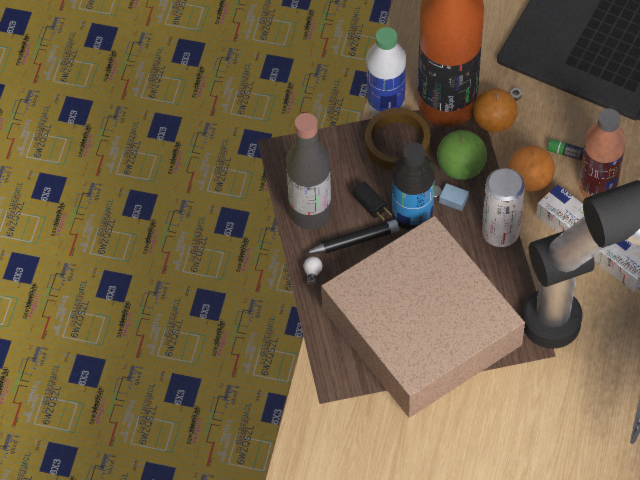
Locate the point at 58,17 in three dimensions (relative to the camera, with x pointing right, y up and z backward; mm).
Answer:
(-517, 440, -4263)

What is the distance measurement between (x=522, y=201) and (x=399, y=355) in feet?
0.92

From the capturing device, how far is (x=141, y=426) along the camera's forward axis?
3811mm

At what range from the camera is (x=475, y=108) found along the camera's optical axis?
3111 mm

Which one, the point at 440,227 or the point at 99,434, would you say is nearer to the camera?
the point at 440,227

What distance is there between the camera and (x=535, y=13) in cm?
323.0

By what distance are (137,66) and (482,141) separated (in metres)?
1.28

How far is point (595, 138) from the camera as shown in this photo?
2963 mm

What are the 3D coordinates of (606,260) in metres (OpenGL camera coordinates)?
(0.398, -0.028, -2.998)

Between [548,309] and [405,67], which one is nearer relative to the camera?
[548,309]

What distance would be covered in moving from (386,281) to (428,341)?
108 millimetres

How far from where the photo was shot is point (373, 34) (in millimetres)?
4226

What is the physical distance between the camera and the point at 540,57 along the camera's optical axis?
125.58 inches

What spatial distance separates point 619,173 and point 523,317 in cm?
26.0

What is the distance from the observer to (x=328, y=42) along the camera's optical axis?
4.22m

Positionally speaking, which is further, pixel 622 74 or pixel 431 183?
pixel 622 74

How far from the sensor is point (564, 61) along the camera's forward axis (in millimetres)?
3185
